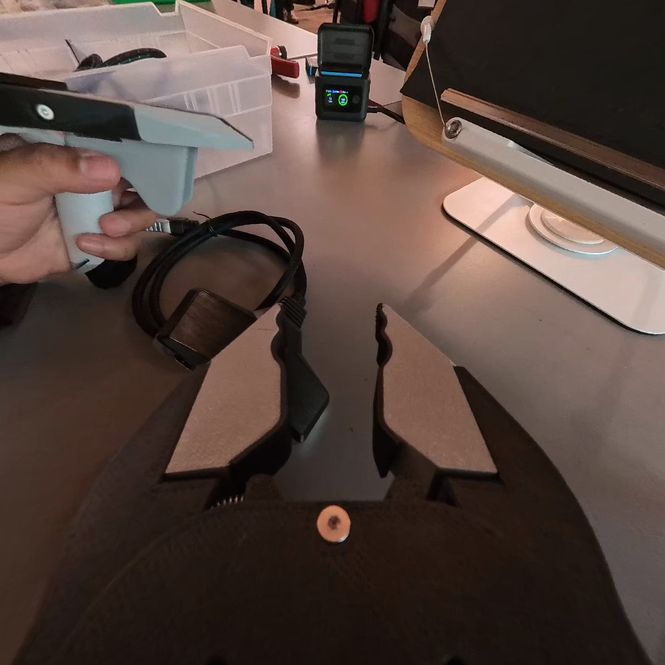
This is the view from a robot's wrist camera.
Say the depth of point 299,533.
48 mm

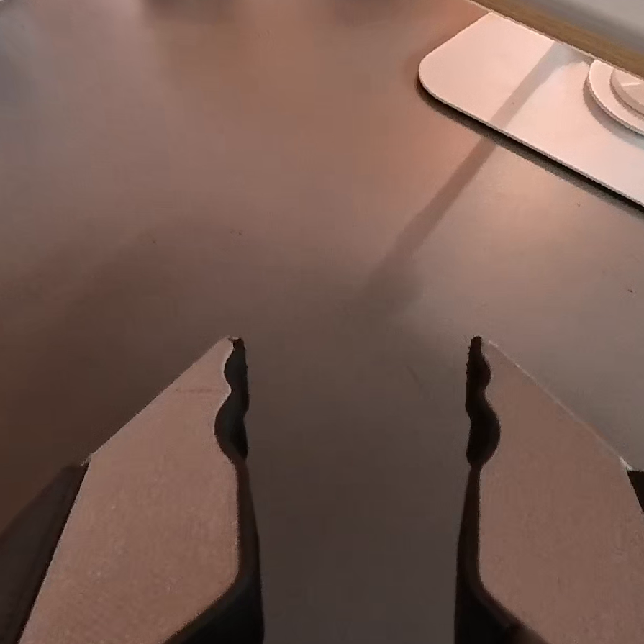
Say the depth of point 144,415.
105 mm

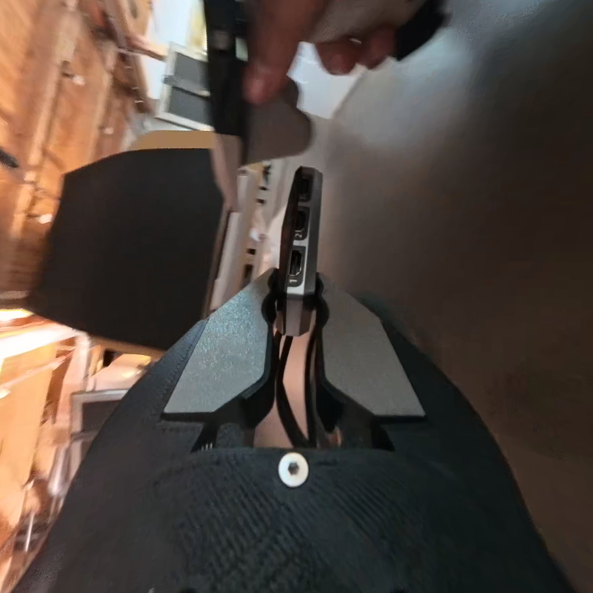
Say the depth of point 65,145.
4116 mm

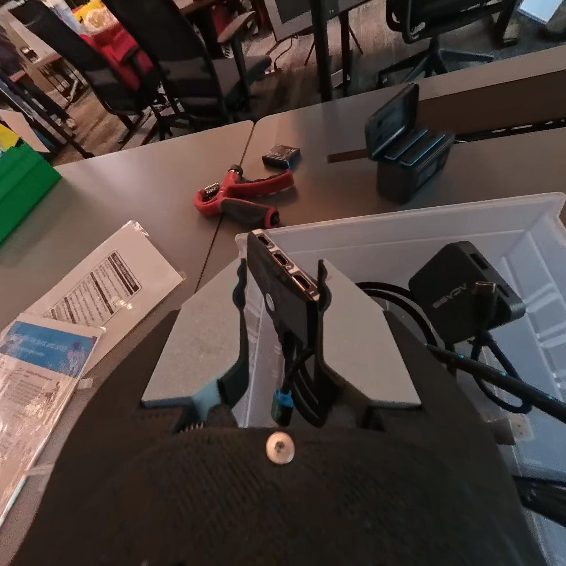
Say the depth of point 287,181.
346 mm

